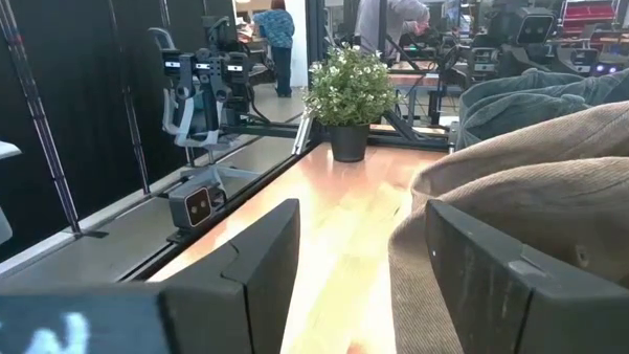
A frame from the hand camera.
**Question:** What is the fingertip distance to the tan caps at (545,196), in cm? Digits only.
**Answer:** 6.9

